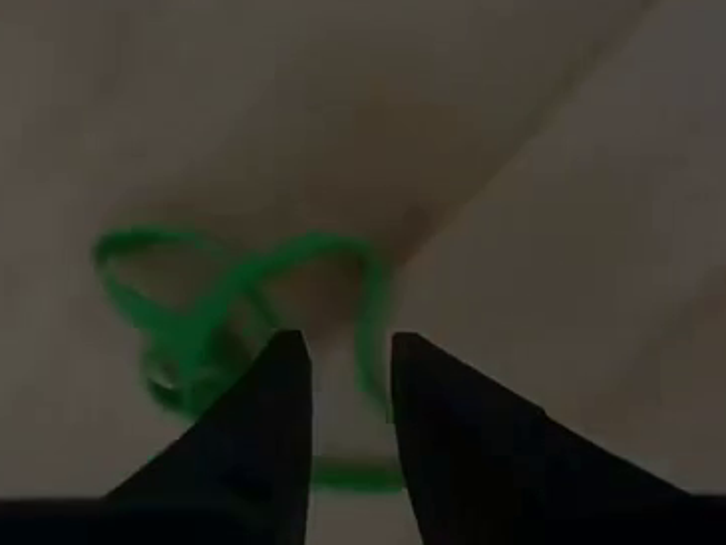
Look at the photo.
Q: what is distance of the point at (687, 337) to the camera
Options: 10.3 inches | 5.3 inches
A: 5.3 inches
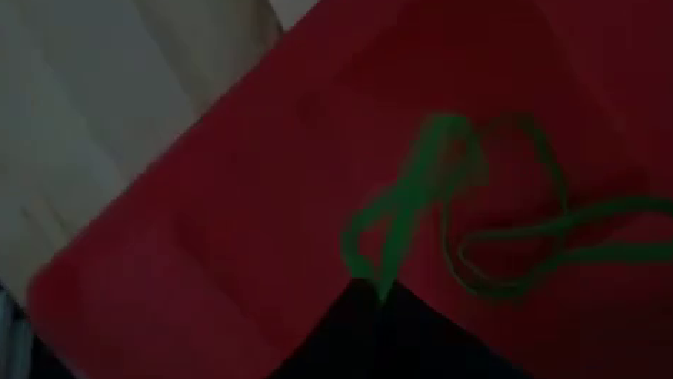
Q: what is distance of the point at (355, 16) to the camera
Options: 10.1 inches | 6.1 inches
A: 6.1 inches
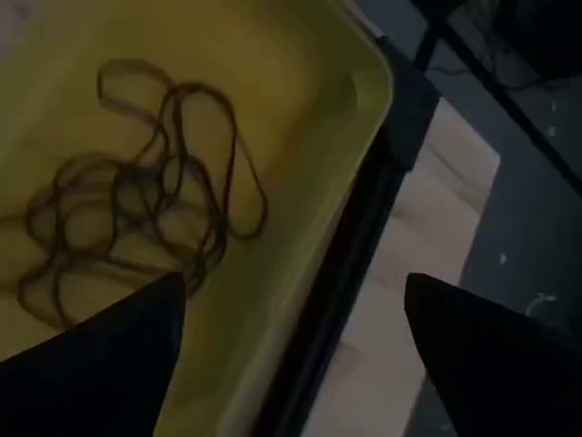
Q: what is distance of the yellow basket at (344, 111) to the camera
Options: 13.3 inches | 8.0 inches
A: 8.0 inches
